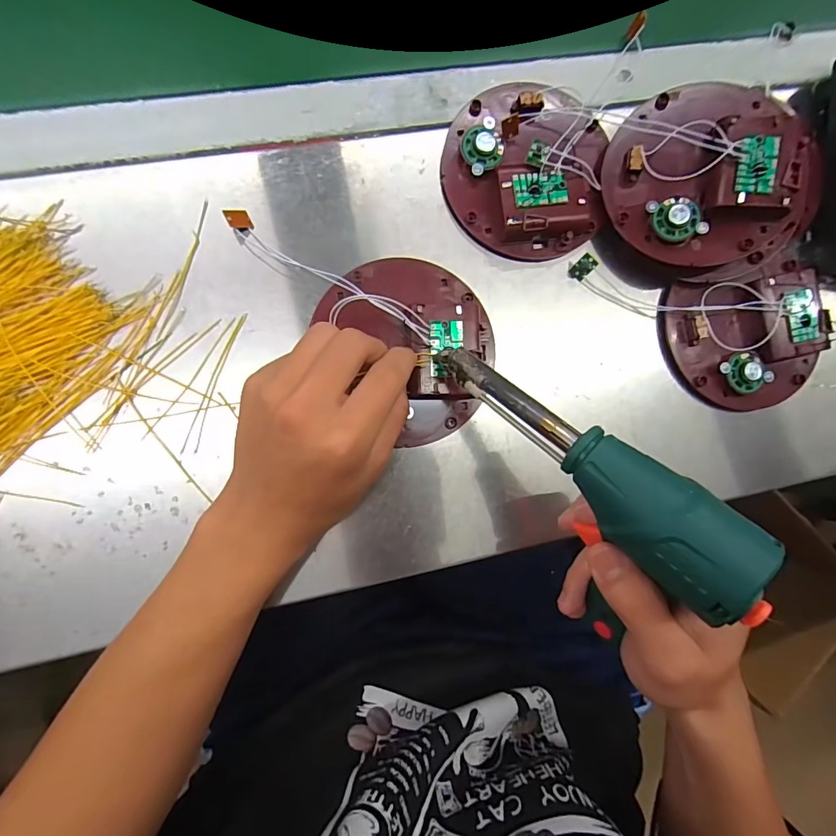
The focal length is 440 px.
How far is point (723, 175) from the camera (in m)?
0.28
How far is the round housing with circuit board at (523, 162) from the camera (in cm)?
29.6
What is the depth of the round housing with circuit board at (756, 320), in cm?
31.1
